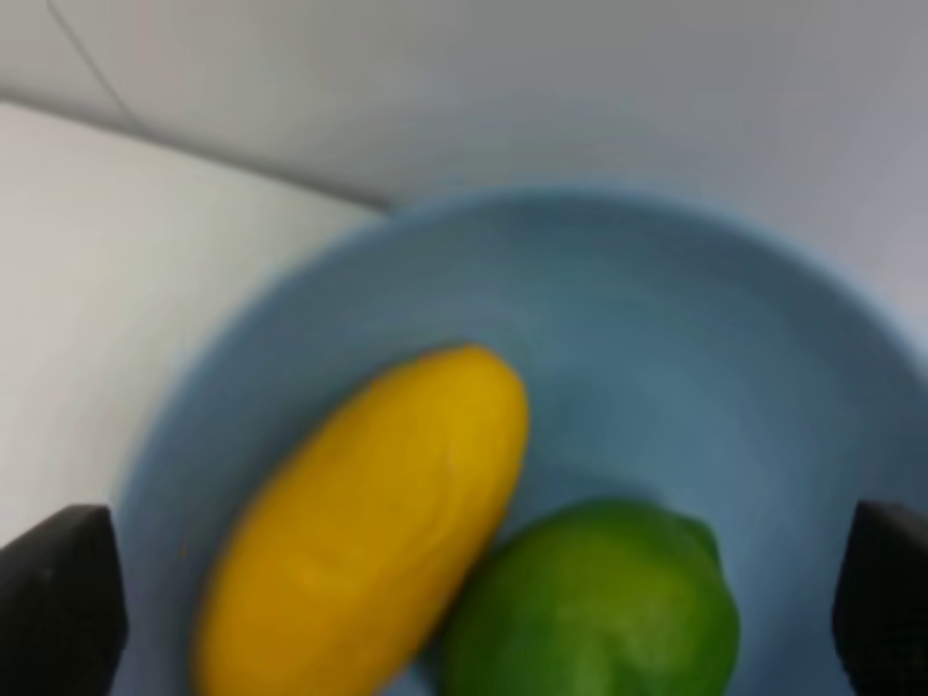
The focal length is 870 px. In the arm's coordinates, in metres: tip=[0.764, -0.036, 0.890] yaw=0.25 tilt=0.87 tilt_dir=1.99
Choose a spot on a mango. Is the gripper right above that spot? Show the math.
Mango: pixel (363, 522)
Spot straight below the gripper: (556, 661)
Error right in the picture ≈ -0.041 m
Error up in the picture ≈ 0.029 m
Picture right, in the arm's axes = (cos(yaw), sin(yaw)) = (cos(0.25), sin(0.25)) = (0.969, 0.247)
Picture up, in the arm's axes = (-sin(yaw), cos(yaw)) = (-0.247, 0.969)
Move = error right * picture right + error up * picture up = -0.041 * (0.969, 0.247) + 0.029 * (-0.247, 0.969) = (-0.047, 0.018) m
New position = tip + move = (0.764, -0.036) + (-0.047, 0.018) = (0.717, -0.018) m
Distance to move = sqrt((-0.047)^2 + 0.018^2) = 0.050 m
Lined up (within 0.02 m)? 0.050 >= 0.02, so no
